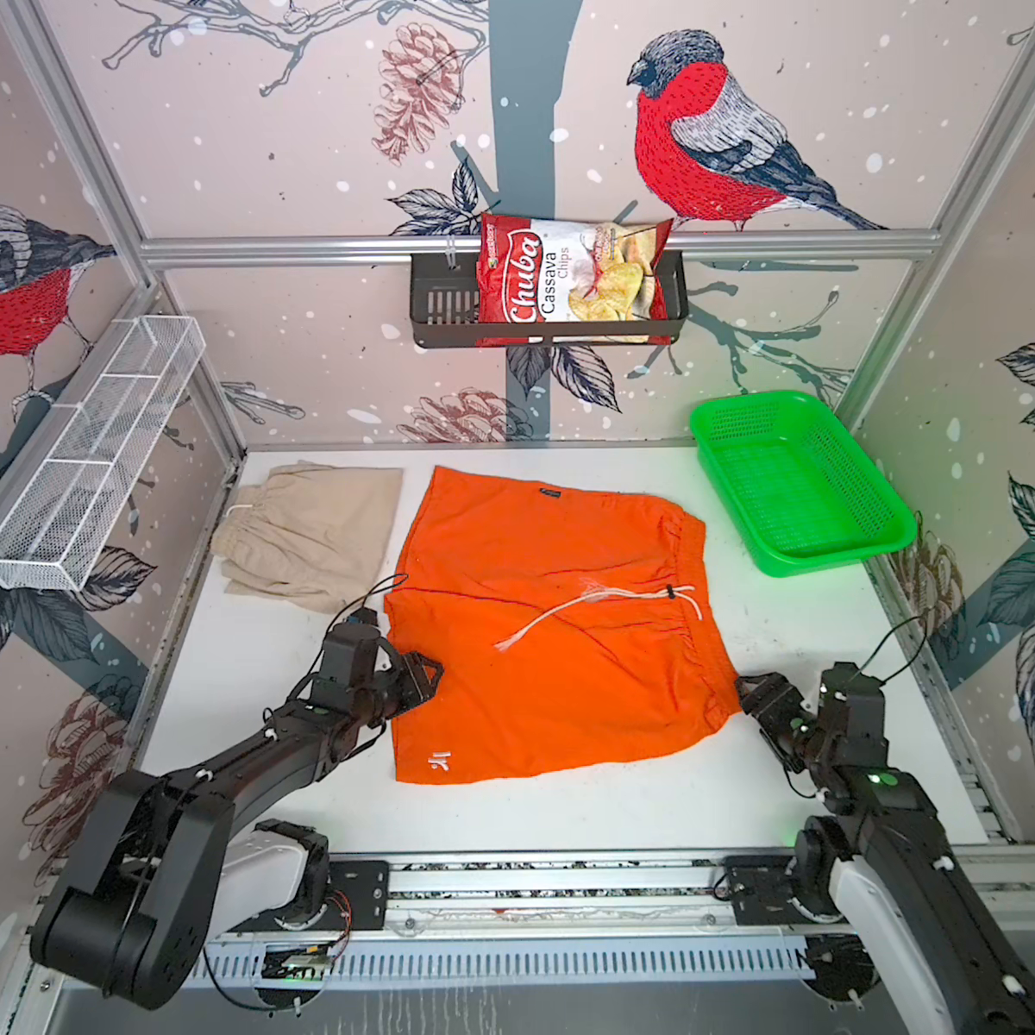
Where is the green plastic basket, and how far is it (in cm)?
(774, 463), 121.0 cm
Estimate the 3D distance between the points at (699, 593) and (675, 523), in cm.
13.7
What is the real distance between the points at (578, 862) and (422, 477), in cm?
67.5
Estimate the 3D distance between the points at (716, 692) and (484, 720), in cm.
33.3
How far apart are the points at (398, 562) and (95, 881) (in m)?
0.67
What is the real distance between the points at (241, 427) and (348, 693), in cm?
73.6
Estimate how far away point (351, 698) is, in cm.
69.8
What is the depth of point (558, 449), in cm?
126.5
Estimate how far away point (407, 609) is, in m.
0.98
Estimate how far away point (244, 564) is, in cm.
103.2
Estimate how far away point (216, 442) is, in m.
1.22
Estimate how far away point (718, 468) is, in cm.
107.2
